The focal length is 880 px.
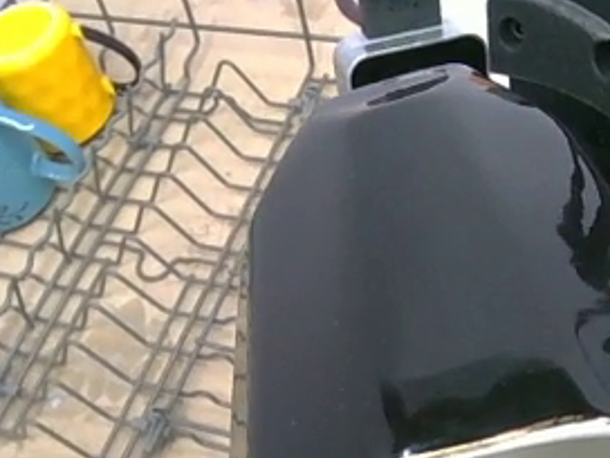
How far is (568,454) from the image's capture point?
0.503 feet

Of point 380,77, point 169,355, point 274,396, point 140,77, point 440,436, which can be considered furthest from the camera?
point 140,77

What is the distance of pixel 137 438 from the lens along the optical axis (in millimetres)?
549

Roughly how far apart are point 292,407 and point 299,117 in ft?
1.967

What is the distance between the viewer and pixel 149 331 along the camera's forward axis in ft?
1.978

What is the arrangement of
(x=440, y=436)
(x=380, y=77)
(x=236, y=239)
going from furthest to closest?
1. (x=236, y=239)
2. (x=380, y=77)
3. (x=440, y=436)

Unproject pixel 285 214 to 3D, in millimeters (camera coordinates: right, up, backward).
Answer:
(-3, 2, -153)

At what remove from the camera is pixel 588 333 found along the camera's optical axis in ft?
0.355

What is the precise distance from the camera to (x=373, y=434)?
0.104 meters

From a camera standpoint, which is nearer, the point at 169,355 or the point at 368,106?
the point at 368,106

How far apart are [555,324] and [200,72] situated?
67.8cm

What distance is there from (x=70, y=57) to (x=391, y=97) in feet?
1.854

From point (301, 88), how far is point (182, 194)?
13.2 centimetres

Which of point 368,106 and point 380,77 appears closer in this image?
point 368,106

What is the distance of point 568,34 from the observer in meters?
0.188

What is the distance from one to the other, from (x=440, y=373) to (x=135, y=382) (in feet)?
1.618

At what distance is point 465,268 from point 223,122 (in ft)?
2.007

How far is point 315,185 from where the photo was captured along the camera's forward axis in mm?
153

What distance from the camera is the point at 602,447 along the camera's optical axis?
15.0 centimetres

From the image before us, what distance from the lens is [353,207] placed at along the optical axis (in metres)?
0.141

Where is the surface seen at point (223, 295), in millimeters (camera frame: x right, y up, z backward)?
(-57, -47, -609)

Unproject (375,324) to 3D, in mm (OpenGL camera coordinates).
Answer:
(10, -13, -118)

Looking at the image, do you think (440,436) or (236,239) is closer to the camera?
(440,436)
